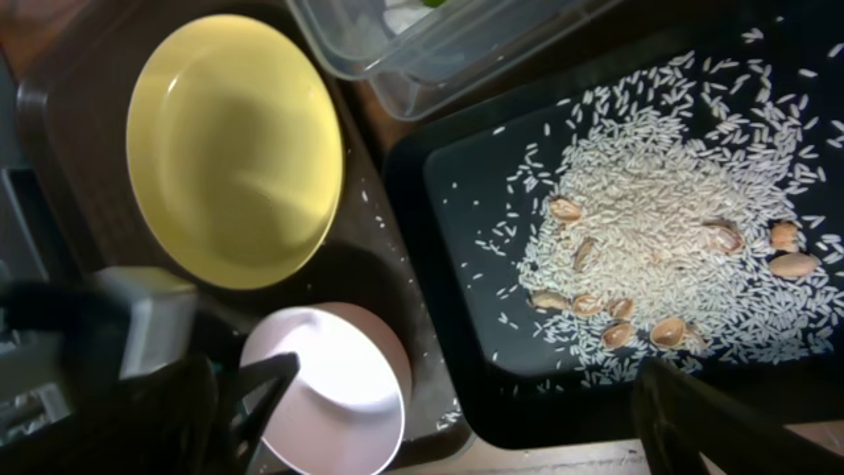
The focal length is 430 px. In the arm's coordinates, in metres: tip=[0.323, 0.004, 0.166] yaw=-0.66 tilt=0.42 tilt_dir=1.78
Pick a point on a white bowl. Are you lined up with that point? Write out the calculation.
White bowl: at (335, 424)
Where the gripper would land: (514, 251)
Gap right in the image ≈ -0.120 m
Gap up in the image ≈ -0.135 m
Image right, in the arm's axes = (cos(yaw), sin(yaw)) = (cos(-0.66), sin(-0.66)) = (0.790, -0.613)
Image up, in the arm's axes = (-sin(yaw), cos(yaw)) = (0.613, 0.790)
Move = gap right × image right + gap up × image up = -0.120 × (0.790, -0.613) + (-0.135) × (0.613, 0.790) = (-0.178, -0.033) m
New position = tip + move = (0.323, 0.004) + (-0.178, -0.033) = (0.145, -0.029) m
Distance to move = √((-0.178)² + (-0.033)²) = 0.181 m
Lined up (within 0.02 m)? 0.181 ≥ 0.02, so no
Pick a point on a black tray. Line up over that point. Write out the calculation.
Black tray: at (450, 153)
Where the gripper would land: (514, 251)
Gap right in the image ≈ -0.041 m
Gap up in the image ≈ 0.057 m
Image right, in the arm's axes = (cos(yaw), sin(yaw)) = (cos(-0.66), sin(-0.66)) = (0.790, -0.613)
Image up, in the arm's axes = (-sin(yaw), cos(yaw)) = (0.613, 0.790)
Move = gap right × image right + gap up × image up = -0.041 × (0.790, -0.613) + 0.057 × (0.613, 0.790) = (0.003, 0.070) m
New position = tip + move = (0.323, 0.004) + (0.003, 0.070) = (0.326, 0.074) m
Distance to move = √(0.003² + 0.070²) = 0.070 m
Lined up before the move (within 0.02 m)? 0.070 ≥ 0.02, so no
